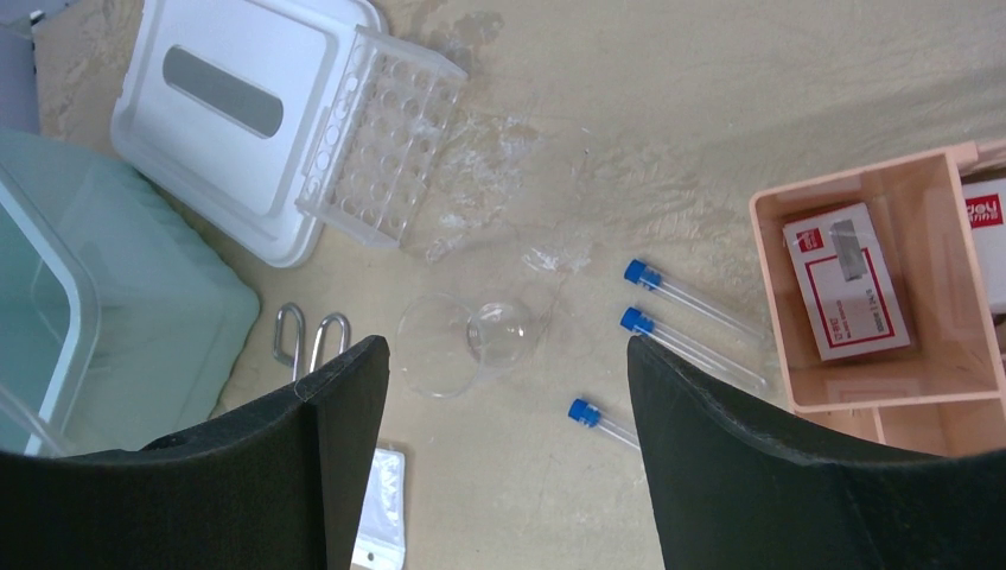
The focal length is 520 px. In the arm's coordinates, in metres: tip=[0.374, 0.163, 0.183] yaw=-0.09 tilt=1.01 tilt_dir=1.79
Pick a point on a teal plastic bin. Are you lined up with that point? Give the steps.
Teal plastic bin: pixel (131, 311)
Spot straight below the gripper: (639, 329)
Gap right in the picture ≈ -0.299 m
Gap up in the picture ≈ 0.012 m
Picture right, in the arm's axes = (cos(yaw), sin(yaw)) = (cos(-0.09), sin(-0.09)) = (0.996, -0.090)
Picture up, in the arm's axes = (-sin(yaw), cos(yaw)) = (0.090, 0.996)
Move = gap right * picture right + gap up * picture up = -0.299 * (0.996, -0.090) + 0.012 * (0.090, 0.996) = (-0.297, 0.039) m
Goal = tip + move = (0.374, 0.163) + (-0.297, 0.039) = (0.077, 0.202) m
Length of the move = sqrt((-0.297)^2 + 0.039^2) = 0.300 m
Lined up (within 0.02 m)? 0.300 >= 0.02, so no
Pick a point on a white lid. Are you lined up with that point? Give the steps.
White lid: pixel (239, 59)
Spot straight below the gripper: (639, 329)
Gap right in the picture ≈ -0.320 m
Gap up in the picture ≈ 0.221 m
Picture right, in the arm's axes = (cos(yaw), sin(yaw)) = (cos(-0.09), sin(-0.09)) = (0.996, -0.090)
Picture up, in the arm's axes = (-sin(yaw), cos(yaw)) = (0.090, 0.996)
Move = gap right * picture right + gap up * picture up = -0.320 * (0.996, -0.090) + 0.221 * (0.090, 0.996) = (-0.299, 0.249) m
Goal = tip + move = (0.374, 0.163) + (-0.299, 0.249) = (0.075, 0.412) m
Length of the move = sqrt((-0.299)^2 + 0.249^2) = 0.389 m
Lined up (within 0.02 m)? 0.389 >= 0.02, so no
